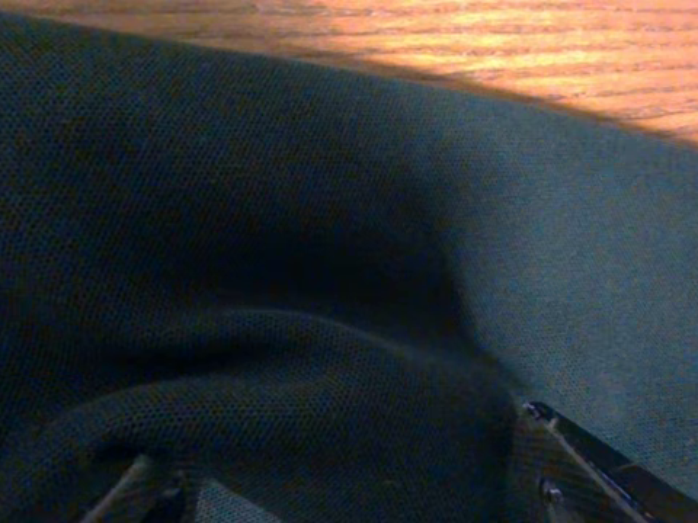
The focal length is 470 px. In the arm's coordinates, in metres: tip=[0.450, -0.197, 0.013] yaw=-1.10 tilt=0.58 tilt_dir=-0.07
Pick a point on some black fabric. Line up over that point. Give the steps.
Black fabric: at (259, 262)
Going straight down, the gripper lands at: (356, 429)
Error right in the picture ≈ -0.018 m
Error up in the picture ≈ 0.034 m
Picture right, in the arm's axes = (cos(yaw), sin(yaw)) = (cos(-1.10), sin(-1.10)) = (0.454, -0.891)
Picture up, in the arm's axes = (-sin(yaw), cos(yaw)) = (0.891, 0.454)
Move = error right * picture right + error up * picture up = -0.018 * (0.454, -0.891) + 0.034 * (0.891, 0.454) = (0.022, 0.031) m
Target = tip + move = (0.450, -0.197) + (0.022, 0.031) = (0.472, -0.166) m
Distance to move = sqrt(0.022^2 + 0.031^2) = 0.038 m
Lined up already (within 0.02 m)? 0.038 >= 0.02, so no
